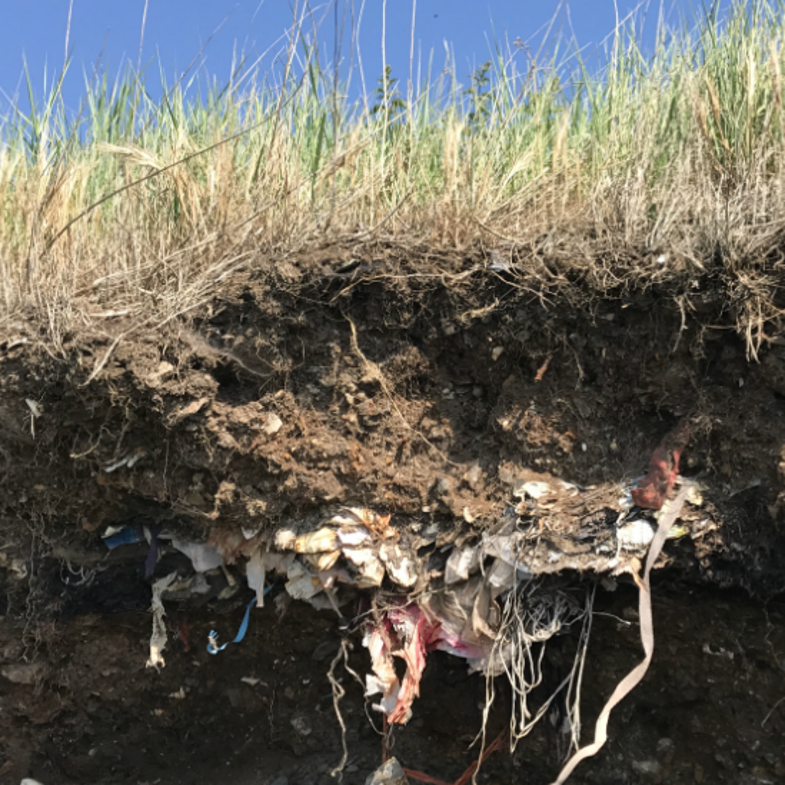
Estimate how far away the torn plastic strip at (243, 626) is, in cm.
248.8
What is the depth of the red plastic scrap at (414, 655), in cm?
228.1
